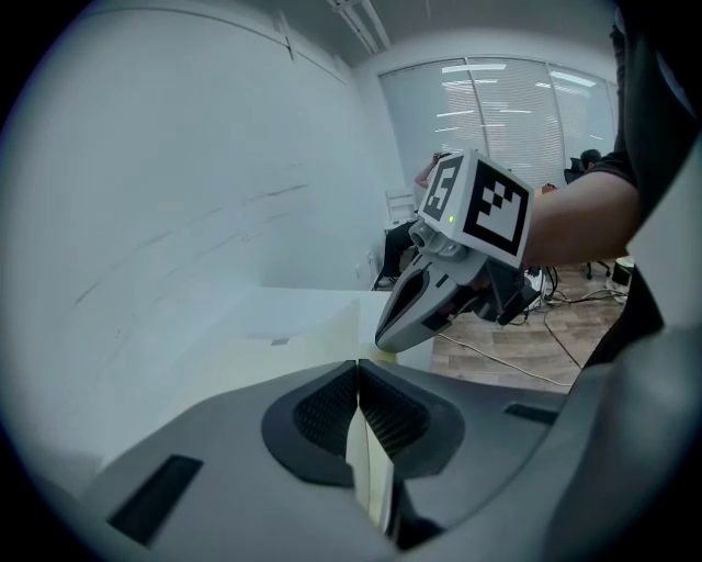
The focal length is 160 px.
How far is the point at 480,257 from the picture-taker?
3.76 inches

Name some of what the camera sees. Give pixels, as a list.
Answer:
- folder (315, 333)

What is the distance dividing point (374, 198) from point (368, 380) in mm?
1884

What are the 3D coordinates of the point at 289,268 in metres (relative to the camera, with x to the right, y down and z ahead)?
(-0.295, -0.047, 0.724)

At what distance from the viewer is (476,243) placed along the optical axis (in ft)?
0.29

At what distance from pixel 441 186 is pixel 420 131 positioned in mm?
2328

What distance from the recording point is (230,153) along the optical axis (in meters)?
0.44

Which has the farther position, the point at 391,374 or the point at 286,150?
the point at 286,150

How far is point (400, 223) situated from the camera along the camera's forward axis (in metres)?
2.02

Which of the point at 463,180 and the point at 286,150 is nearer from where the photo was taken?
the point at 463,180

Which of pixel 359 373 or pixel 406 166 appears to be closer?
pixel 359 373

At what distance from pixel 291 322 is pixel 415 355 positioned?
0.28 m

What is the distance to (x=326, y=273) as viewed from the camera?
97.0cm

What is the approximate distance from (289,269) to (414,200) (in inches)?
76.11

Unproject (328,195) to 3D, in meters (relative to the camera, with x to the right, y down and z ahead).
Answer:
(-0.162, -0.525, 0.982)

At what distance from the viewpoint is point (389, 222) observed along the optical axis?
2.12 metres

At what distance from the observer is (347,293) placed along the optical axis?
40.4 cm

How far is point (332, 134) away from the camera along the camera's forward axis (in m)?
1.00
